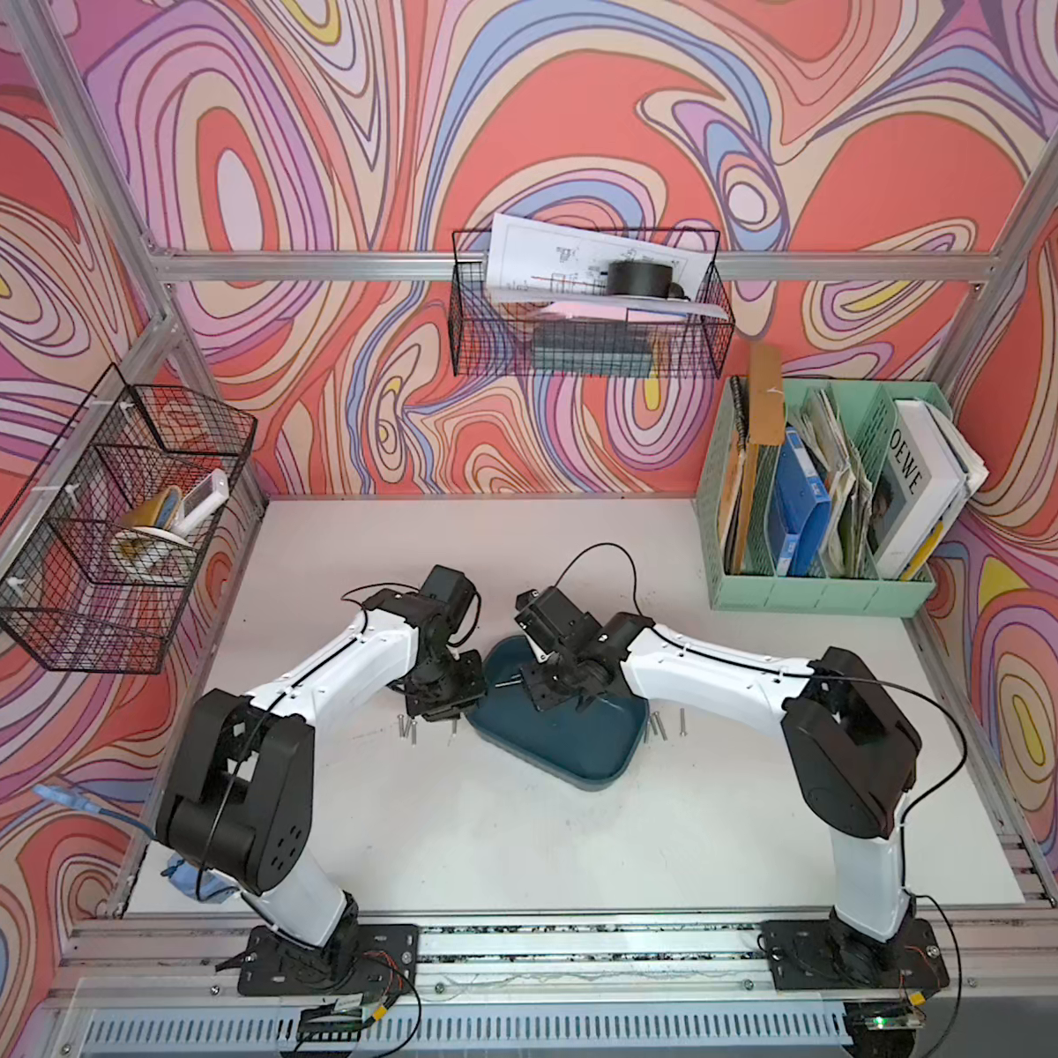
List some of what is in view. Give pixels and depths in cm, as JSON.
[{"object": "white tube in left basket", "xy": [201, 502], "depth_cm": 75.6}]
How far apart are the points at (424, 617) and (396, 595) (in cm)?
5.0
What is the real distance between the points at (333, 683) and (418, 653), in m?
0.122
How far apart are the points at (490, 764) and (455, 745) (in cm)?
5.9
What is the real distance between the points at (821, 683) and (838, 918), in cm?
29.6
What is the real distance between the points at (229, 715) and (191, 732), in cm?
3.0
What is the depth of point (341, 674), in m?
0.543
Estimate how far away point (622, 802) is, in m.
0.872
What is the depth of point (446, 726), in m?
0.936
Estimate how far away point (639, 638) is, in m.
0.650
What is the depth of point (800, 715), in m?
0.498
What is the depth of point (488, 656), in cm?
93.6
